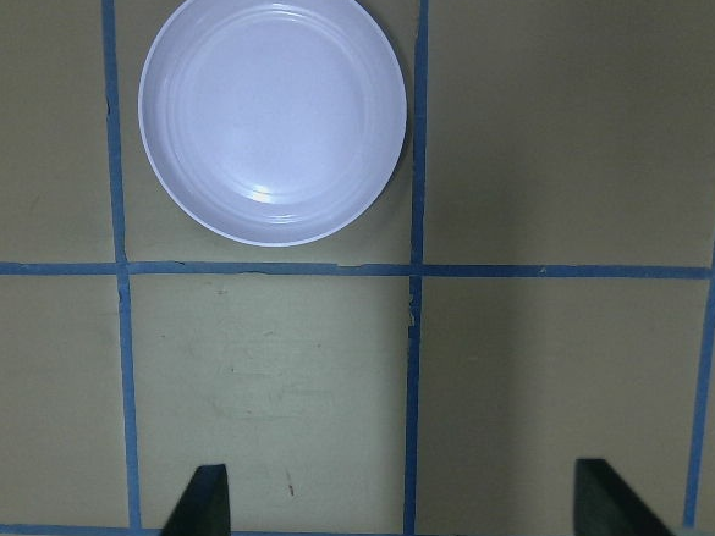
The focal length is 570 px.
> Work out how far the spot at pixel <209, 381> is from the camera's viewpoint.
around 48.2 centimetres
> From where this photo was taken, how far away is the spot at pixel <314, 264>?
around 46.6 centimetres
> camera to the spot at pixel <71, 123> distance pls
around 45.3 centimetres
